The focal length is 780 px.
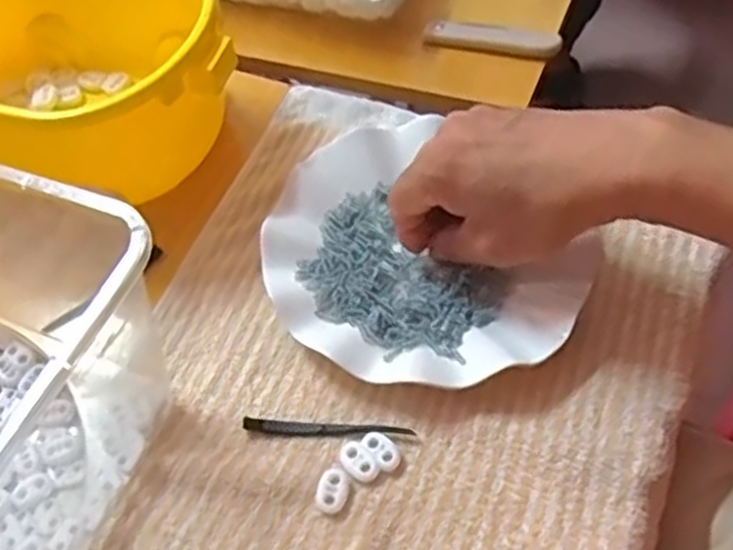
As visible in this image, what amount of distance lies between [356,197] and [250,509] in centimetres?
20.4

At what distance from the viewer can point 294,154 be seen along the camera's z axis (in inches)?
20.99

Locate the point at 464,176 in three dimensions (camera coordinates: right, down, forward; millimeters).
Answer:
(47, -47, 384)

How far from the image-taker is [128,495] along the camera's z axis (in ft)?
1.30

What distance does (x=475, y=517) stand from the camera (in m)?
0.38

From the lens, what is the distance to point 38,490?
397 mm

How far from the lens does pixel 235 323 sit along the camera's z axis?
45.3 cm

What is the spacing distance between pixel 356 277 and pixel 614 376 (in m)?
0.15

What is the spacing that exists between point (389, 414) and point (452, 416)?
0.03 meters

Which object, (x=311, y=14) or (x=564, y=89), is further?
(x=564, y=89)

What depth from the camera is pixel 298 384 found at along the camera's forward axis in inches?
16.90

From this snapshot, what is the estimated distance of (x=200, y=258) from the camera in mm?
482

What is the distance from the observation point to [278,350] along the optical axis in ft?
1.45

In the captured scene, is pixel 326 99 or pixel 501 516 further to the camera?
pixel 326 99

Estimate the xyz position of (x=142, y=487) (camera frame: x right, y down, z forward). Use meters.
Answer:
(-0.118, 0.112, 0.398)

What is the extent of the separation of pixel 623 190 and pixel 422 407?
0.15 meters

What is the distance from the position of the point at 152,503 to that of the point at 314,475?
8.5cm

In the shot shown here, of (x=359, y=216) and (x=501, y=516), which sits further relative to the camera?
(x=359, y=216)

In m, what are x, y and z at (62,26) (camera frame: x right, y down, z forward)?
(-0.228, -0.186, 0.575)

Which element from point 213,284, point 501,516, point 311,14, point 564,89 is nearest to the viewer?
point 501,516

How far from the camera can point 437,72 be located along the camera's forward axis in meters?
0.58

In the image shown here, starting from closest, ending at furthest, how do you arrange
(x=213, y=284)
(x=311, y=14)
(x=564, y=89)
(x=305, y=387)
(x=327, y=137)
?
(x=305, y=387)
(x=213, y=284)
(x=327, y=137)
(x=311, y=14)
(x=564, y=89)

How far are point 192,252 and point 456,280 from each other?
16.5 cm
